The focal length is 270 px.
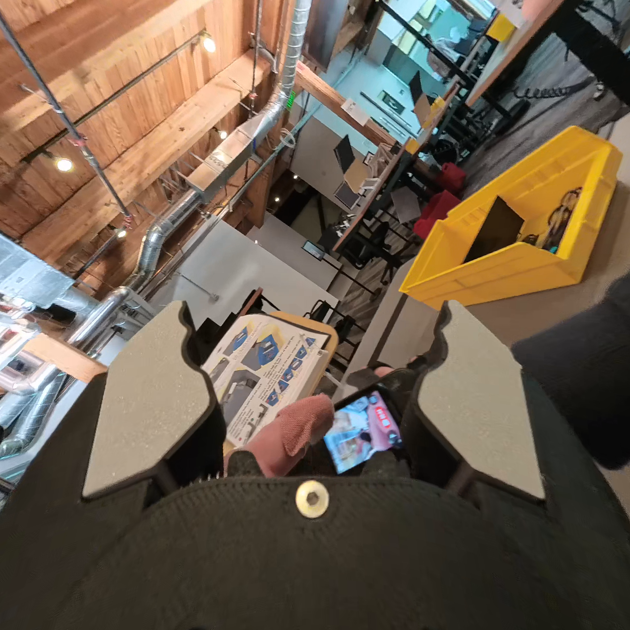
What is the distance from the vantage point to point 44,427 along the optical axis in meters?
3.271

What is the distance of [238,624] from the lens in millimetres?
36

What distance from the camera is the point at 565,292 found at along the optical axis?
35.0cm

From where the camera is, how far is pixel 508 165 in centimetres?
240.8

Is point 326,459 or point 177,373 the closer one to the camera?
point 177,373

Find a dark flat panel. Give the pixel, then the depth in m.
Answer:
(491, 234), 0.484 m

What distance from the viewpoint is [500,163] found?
2.619 metres

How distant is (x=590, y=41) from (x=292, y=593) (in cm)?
193.4

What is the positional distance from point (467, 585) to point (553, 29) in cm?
185.1

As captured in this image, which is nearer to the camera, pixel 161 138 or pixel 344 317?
pixel 344 317

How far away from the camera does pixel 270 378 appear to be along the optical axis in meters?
0.587

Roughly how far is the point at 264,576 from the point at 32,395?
395.2 cm

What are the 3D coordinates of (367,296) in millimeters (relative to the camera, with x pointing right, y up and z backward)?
(794, 274, -4032)

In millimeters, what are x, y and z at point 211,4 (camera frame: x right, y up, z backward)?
(-1134, 3392, -2913)

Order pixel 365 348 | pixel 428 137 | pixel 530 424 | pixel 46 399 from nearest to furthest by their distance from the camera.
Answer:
pixel 530 424
pixel 365 348
pixel 428 137
pixel 46 399

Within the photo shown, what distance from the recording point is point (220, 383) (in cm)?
63.4

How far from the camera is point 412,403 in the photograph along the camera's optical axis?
2.80 inches

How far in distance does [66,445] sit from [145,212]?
499.2cm
